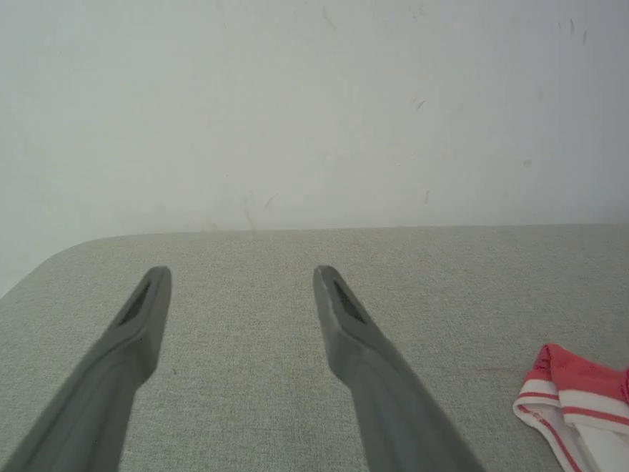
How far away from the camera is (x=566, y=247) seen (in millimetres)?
354

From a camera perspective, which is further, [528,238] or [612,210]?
[612,210]

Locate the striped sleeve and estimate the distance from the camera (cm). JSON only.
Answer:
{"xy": [572, 406], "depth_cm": 18.9}

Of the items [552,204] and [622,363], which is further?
[552,204]

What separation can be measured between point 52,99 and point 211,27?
24.1 centimetres

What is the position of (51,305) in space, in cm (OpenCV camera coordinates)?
(-25.0, 6.8, 30.0)

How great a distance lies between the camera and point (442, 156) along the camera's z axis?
1.627 ft

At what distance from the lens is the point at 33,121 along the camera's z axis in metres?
0.42

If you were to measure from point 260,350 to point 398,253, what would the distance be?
0.18m

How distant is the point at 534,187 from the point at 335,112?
296 mm

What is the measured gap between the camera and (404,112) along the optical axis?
45.9 centimetres

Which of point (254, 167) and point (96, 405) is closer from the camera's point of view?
point (96, 405)

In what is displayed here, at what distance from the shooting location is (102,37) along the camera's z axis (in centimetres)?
37.9

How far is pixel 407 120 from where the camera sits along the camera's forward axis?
0.46 metres

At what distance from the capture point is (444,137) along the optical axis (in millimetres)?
480

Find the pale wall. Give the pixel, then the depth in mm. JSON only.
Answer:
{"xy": [257, 84], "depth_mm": 425}

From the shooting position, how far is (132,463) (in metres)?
0.18

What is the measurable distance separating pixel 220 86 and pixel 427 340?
0.36 m

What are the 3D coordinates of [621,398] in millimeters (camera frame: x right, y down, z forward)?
(148, 79, 189)
